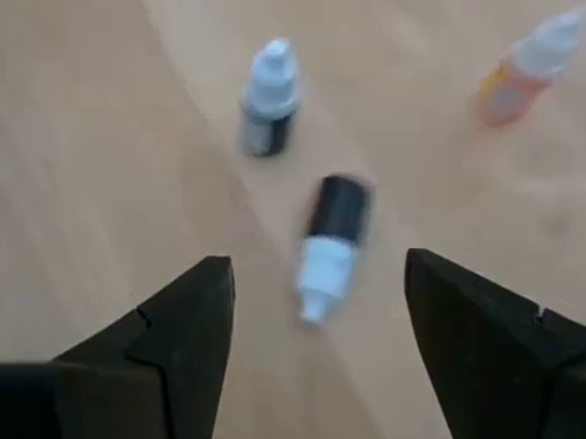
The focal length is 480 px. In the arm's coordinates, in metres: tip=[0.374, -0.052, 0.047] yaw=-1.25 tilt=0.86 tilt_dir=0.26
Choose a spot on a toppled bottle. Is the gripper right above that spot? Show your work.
Toppled bottle: pixel (328, 245)
Spot straight below the gripper: (301, 313)
Error right in the picture ≈ 0.008 m
Error up in the picture ≈ 0.020 m
Picture right, in the arm's axes = (cos(yaw), sin(yaw)) = (cos(-1.25), sin(-1.25)) = (0.315, -0.949)
Picture up, in the arm's axes = (-sin(yaw), cos(yaw)) = (0.949, 0.315)
Move = error right · picture right + error up · picture up = 0.008 · (0.315, -0.949) + 0.020 · (0.949, 0.315) = (0.022, -0.001) m
Target = tip + move = (0.374, -0.052) + (0.022, -0.001) = (0.396, -0.053) m
Distance to move = √(0.022² + (-0.001)²) = 0.022 m
Lined up (within 0.02 m)? 0.022 ≥ 0.02, so no
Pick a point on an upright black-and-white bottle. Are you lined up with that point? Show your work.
Upright black-and-white bottle: pixel (272, 99)
Spot straight below the gripper: (301, 313)
Error right in the picture ≈ -0.011 m
Error up in the picture ≈ 0.063 m
Picture right, in the arm's axes = (cos(yaw), sin(yaw)) = (cos(-1.25), sin(-1.25)) = (0.315, -0.949)
Picture up, in the arm's axes = (-sin(yaw), cos(yaw)) = (0.949, 0.315)
Move = error right · picture right + error up · picture up = -0.011 · (0.315, -0.949) + 0.063 · (0.949, 0.315) = (0.056, 0.030) m
Target = tip + move = (0.374, -0.052) + (0.056, 0.030) = (0.430, -0.022) m
Distance to move = √(0.056² + 0.030²) = 0.064 m
Lined up (within 0.02 m)? 0.064 ≥ 0.02, so no
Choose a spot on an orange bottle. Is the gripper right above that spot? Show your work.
Orange bottle: pixel (522, 66)
Spot straight below the gripper: (301, 313)
Error right in the picture ≈ 0.081 m
Error up in the picture ≈ 0.087 m
Picture right, in the arm's axes = (cos(yaw), sin(yaw)) = (cos(-1.25), sin(-1.25)) = (0.315, -0.949)
Picture up, in the arm's axes = (-sin(yaw), cos(yaw)) = (0.949, 0.315)
Move = error right · picture right + error up · picture up = 0.081 · (0.315, -0.949) + 0.087 · (0.949, 0.315) = (0.108, -0.049) m
Target = tip + move = (0.374, -0.052) + (0.108, -0.049) = (0.482, -0.101) m
Distance to move = √(0.108² + (-0.049)²) = 0.119 m
Lined up (within 0.02 m)? 0.119 ≥ 0.02, so no
